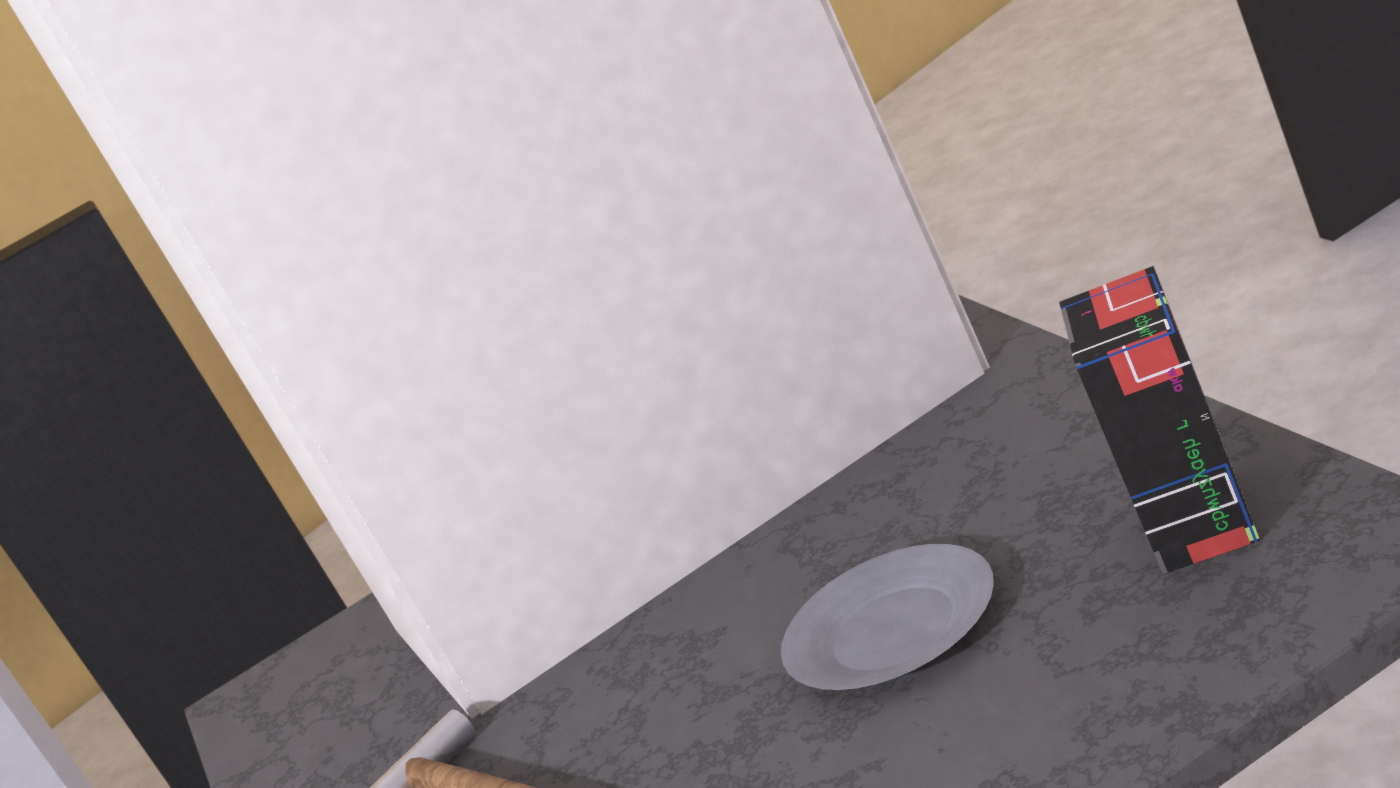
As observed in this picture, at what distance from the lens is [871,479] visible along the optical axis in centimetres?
158.7

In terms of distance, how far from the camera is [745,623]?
1.482 metres

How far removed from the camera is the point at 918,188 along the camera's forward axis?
13.784 feet

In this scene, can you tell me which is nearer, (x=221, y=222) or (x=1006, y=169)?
(x=221, y=222)

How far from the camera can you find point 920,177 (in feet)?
13.946

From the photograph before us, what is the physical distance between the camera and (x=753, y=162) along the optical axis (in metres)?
1.531

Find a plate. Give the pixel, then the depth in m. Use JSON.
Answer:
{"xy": [887, 616], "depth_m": 1.398}

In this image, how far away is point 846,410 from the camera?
1.612 m

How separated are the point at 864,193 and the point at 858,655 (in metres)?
0.394

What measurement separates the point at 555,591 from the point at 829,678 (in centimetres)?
28.0

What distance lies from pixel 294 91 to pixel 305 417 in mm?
231

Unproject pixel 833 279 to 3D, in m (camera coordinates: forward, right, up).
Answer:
(1.581, 0.105, 0.090)

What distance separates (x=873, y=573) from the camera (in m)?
1.438

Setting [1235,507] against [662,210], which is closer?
[1235,507]

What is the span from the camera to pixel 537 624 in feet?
5.054

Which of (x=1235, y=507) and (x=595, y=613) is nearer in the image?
(x=1235, y=507)

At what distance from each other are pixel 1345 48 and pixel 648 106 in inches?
77.46

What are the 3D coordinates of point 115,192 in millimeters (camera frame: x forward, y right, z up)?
(3749, -1093, 377)
